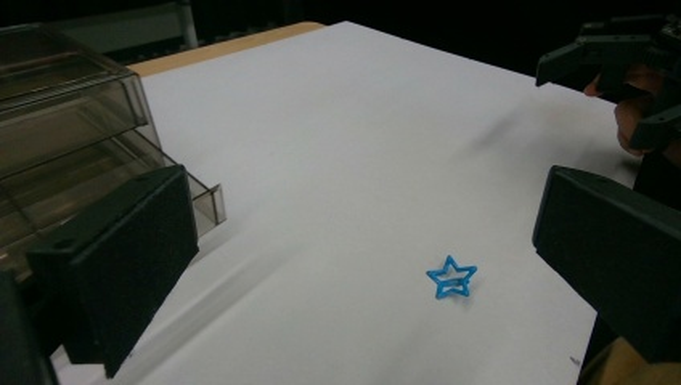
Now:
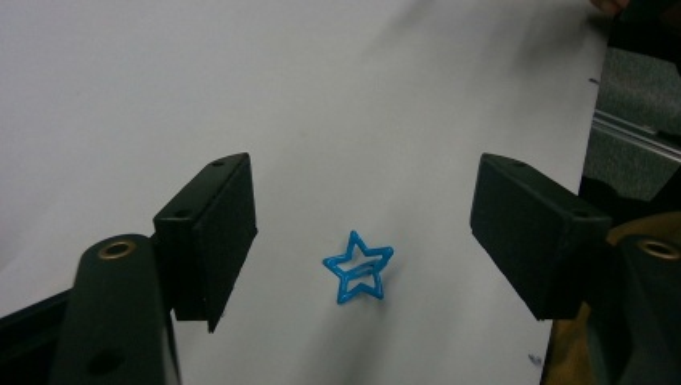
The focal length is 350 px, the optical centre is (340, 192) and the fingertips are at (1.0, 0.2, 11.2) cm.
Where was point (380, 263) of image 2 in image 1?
[466, 276]
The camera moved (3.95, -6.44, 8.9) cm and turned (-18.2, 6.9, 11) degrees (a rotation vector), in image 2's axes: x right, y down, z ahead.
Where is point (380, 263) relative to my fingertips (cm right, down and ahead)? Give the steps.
Match in image 1: (466, 276)
Lens distortion: small
Corrected for the turn = (466, 276) rotated by (18.2, -6.9, -11) degrees = (421, 142)
Shift in y = 142 - 263 = -121 px
Pixels from centre = 142 - 192 = -50 px
Depth = (focal length · move down - pixels from centre · move ahead) / shift = (350 · (-6.44) - (-50) · 8.9) / (-121) = (-2254 - (-445)) / (-121) = -1809 / (-121) = 15.0 cm
Right of the camera = (x - centre x) · depth / focal length = (380 - 340) · 15.0 / 350 = 1.7 cm
Down from the camera = (y - centre y) · depth / focal length = (263 - 192) · 15.0 / 350 = 3.0 cm
Offset = (right, down, depth) - fingertips = (1.7, 3.0, 15.0) - (1.0, 0.2, 11.2) = (0.7, 2.8, 3.8) cm
Between the fingers? no
